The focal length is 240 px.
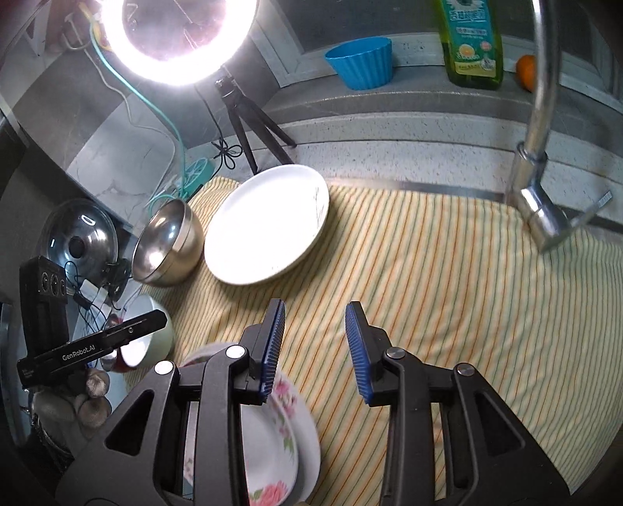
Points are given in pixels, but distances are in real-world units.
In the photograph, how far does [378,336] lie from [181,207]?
34.4cm

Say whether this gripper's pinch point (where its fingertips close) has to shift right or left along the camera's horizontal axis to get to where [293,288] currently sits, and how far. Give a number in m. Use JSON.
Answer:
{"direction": "left", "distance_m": 0.022}

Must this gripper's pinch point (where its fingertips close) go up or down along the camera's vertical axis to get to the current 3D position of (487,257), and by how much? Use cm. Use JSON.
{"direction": "up", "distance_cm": 2.7}

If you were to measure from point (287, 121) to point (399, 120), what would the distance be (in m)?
0.216

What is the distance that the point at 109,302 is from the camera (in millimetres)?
491

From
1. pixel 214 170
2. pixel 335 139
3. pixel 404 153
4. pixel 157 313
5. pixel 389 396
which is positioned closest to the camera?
pixel 389 396

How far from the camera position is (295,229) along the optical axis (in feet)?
0.975

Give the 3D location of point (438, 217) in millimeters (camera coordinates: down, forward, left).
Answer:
(-30, 225, -131)

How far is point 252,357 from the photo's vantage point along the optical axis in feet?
0.248

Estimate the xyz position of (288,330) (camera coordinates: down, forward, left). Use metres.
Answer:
(0.084, 0.231, 0.024)

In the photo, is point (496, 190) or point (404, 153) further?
point (404, 153)

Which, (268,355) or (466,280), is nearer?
(268,355)

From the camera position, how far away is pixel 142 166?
53.5 centimetres

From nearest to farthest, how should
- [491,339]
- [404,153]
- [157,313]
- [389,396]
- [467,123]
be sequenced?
[389,396]
[491,339]
[157,313]
[467,123]
[404,153]

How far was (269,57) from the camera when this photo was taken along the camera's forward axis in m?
0.397

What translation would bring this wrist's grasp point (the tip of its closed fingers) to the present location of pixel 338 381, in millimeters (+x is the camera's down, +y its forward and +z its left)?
(82, 57, -22)

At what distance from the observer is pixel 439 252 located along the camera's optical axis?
207 mm

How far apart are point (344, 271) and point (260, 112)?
0.299 m

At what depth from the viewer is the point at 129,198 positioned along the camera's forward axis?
0.521 m

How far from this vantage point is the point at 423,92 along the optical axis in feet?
0.870

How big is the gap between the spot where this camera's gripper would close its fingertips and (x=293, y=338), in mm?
110

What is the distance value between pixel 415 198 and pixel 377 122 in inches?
6.56

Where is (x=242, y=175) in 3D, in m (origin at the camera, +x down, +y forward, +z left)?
(-0.152, 0.481, 0.149)

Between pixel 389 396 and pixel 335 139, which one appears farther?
pixel 335 139

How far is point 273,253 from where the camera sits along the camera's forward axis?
0.290 m

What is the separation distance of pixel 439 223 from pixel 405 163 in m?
0.141

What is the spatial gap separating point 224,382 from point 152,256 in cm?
37.8
